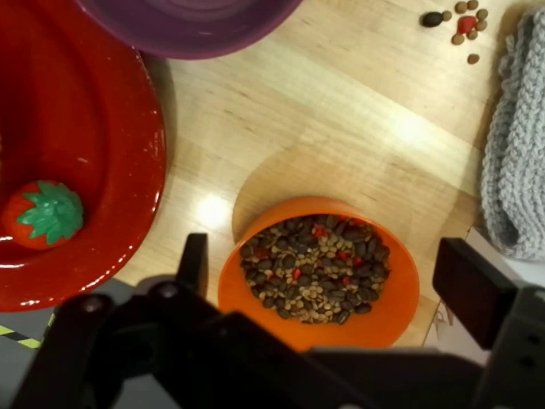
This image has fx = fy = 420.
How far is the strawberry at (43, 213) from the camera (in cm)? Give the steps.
Real span ≈ 4.1 cm
Endpoints: (26, 186), (61, 243)
Span in the image = √((61 - 26)² + (243 - 186)²) = 67 px
Depth = focal length × real span / span in the image = 420 × 4.1 / 67 = 25.7 cm
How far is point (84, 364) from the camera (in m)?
0.085
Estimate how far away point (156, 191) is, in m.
0.257
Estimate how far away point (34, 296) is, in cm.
29.8
